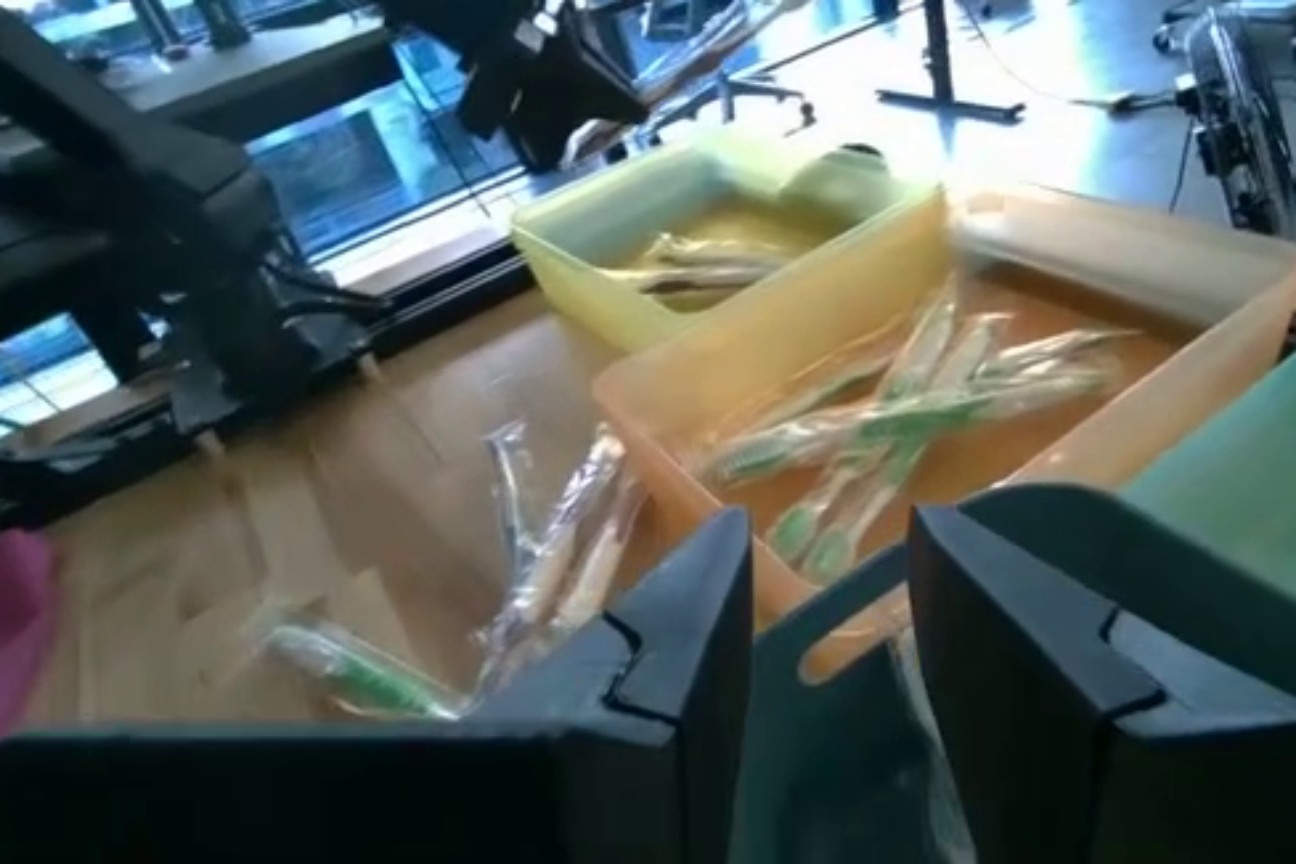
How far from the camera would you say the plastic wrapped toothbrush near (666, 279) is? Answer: About 22.6 inches from the camera.
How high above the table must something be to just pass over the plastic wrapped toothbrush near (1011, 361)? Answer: It reaches 0.8 inches.
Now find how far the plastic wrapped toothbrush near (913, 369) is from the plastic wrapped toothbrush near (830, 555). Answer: Somewhere around 4.8 inches.
